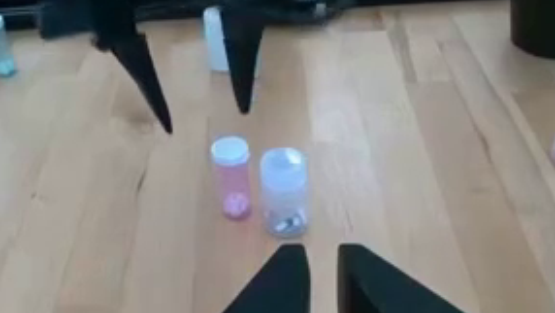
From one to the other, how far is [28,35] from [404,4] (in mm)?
447

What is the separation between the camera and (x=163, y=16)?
744mm

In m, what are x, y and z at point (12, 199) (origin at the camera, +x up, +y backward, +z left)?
(-0.035, -0.509, 0.219)

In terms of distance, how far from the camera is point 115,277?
44.0cm

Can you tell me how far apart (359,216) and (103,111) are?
0.914ft

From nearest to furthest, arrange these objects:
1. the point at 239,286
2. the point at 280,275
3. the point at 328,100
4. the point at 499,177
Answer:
the point at 280,275, the point at 239,286, the point at 499,177, the point at 328,100

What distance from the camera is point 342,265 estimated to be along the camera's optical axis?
0.100m

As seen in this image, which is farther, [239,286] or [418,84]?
[418,84]

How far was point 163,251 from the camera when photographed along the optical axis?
1.496ft

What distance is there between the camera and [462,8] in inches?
28.49

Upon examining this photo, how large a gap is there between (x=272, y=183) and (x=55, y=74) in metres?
0.342

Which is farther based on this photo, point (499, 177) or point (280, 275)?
point (499, 177)

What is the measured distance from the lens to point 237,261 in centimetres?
44.6

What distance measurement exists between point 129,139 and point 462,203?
293 mm

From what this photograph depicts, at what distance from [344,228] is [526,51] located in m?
0.315

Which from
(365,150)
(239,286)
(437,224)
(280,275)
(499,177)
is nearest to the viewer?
(280,275)

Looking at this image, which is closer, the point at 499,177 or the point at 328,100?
the point at 499,177

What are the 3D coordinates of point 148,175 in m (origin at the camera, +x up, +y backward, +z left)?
(-0.016, -0.524, 0.109)

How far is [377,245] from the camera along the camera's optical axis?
451mm

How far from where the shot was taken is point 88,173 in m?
0.531

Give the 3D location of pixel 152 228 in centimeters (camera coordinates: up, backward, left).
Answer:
(-5.5, -47.5, 9.6)

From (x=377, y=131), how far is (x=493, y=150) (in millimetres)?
99

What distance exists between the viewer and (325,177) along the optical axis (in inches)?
20.08
